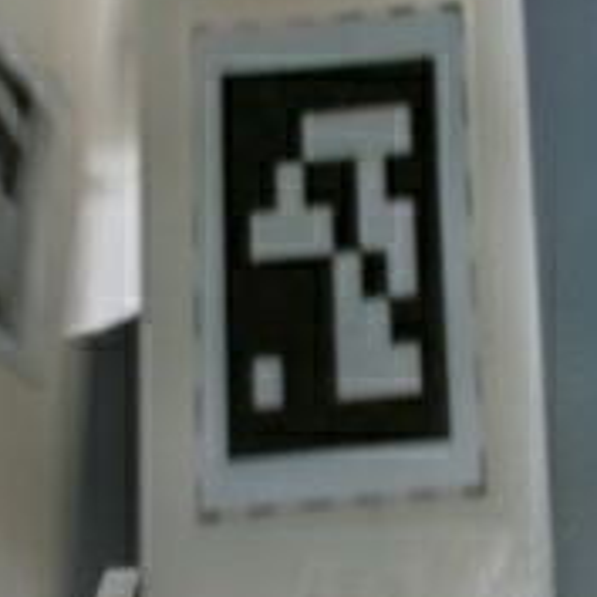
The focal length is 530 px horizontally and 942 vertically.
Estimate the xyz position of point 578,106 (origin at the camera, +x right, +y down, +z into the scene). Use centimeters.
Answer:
(8.4, -3.2, 16.2)

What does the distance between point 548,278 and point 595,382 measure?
5.6cm

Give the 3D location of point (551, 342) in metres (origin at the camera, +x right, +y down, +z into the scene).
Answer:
(0.099, 0.010, 0.212)

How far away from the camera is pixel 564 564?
0.307 meters

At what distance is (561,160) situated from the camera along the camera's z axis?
0.559ft

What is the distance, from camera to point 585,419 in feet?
0.793

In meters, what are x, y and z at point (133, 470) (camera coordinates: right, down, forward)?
(-0.062, 0.037, 0.200)

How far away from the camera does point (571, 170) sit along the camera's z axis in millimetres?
173

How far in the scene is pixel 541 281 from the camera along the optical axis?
0.195m

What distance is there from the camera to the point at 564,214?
0.181 m

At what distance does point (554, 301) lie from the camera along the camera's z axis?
201 mm

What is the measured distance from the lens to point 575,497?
0.273 m

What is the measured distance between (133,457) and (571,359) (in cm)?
17.5

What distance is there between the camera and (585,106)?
0.162m
